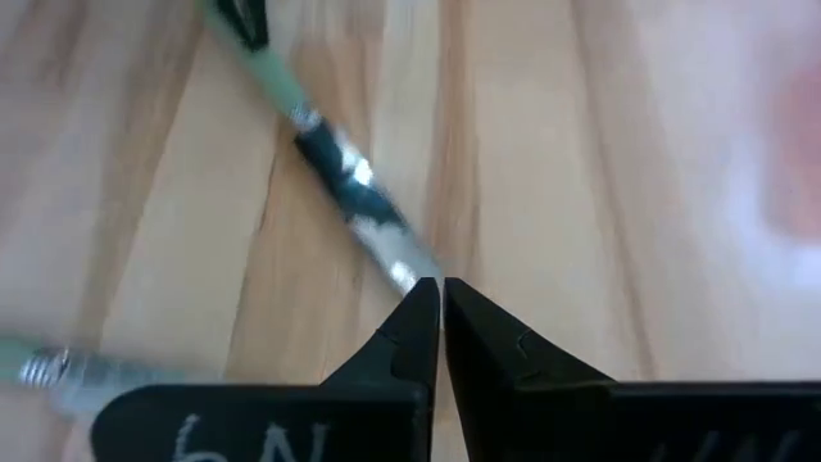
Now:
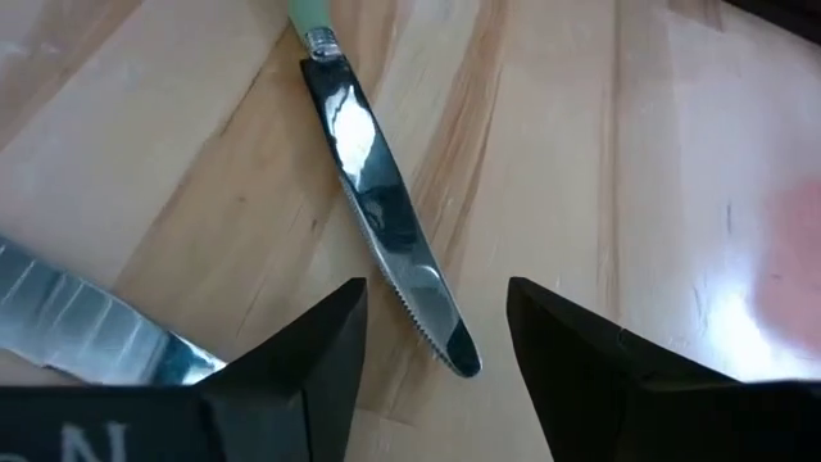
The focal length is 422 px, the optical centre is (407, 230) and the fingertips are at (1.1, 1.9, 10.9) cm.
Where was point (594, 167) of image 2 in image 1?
[580, 146]
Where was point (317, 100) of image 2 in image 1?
[325, 177]
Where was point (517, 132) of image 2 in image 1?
[503, 141]
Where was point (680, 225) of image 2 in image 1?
[673, 170]
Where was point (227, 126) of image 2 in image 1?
[263, 221]
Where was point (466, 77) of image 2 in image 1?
[444, 105]
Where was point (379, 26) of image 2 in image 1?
[355, 84]
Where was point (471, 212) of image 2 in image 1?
[480, 228]
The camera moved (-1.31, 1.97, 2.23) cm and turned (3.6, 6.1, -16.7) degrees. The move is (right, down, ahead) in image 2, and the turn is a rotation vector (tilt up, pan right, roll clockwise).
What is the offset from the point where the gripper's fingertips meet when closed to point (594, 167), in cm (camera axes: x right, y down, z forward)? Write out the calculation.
In image 1: (580, 146)
Lens distortion: small
With the camera's turn undone = (580, 146) rotated by (-3.6, -6.1, 16.7) degrees = (541, 220)
Disparity in x = 541 − 594 = -53 px
Pixels from centre = 541 − 407 = 134 px
Depth = (focal length × move right − pixels from centre × move ahead) / disparity = (422 × (-1.31) − 134 × 2.23) / (-53) = (-552.82 − 298.82) / (-53) = -851.64 / (-53) = 16.1 cm
Right of the camera = (x − centre x) × depth / focal length = (594 − 407) × 16.1 / 422 = 7.1 cm
Down from the camera = (y − centre y) × depth / focal length = (167 − 230) × 16.1 / 422 = -2.4 cm
From the fingertips = (right, down, depth) − fingertips = (7.1, -2.4, 16.1) − (1.1, 1.9, 10.9) = (6.0, -4.3, 5.2) cm
If I closed now, would that point be between the fingertips? no
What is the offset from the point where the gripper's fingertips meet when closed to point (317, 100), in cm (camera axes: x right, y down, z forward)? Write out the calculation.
In image 1: (325, 177)
Lens distortion: small
With the camera's turn undone = (325, 177) rotated by (-3.6, -6.1, 16.7) degrees = (294, 174)
Disparity in y = 174 − 100 = 74 px
Pixels from centre = 174 − 230 = -56 px
Depth = (focal length × move down − pixels from centre × move ahead) / disparity = (422 × 1.97 − (-56) × 2.23) / 74 = (831.34 − (-124.88)) / 74 = 956.22 / 74 = 12.9 cm
Right of the camera = (x − centre x) × depth / focal length = (317 − 407) × 12.9 / 422 = -2.8 cm
Down from the camera = (y − centre y) × depth / focal length = (100 − 230) × 12.9 / 422 = -4.0 cm
From the fingertips = (right, down, depth) − fingertips = (-2.8, -4.0, 12.9) − (1.1, 1.9, 10.9) = (-3.9, -5.9, 2.0) cm
If I closed now, would that point be between the fingertips? no
